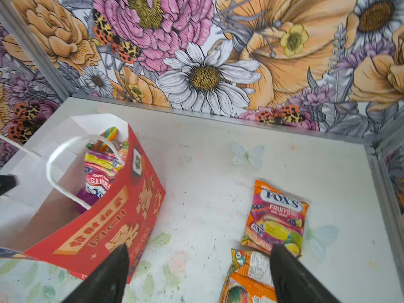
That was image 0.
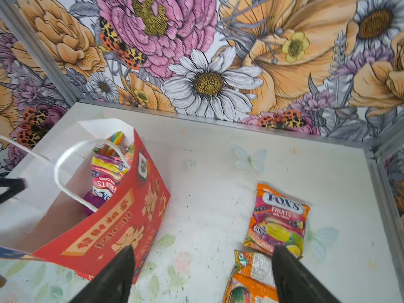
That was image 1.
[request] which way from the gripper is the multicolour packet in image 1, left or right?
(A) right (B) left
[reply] A
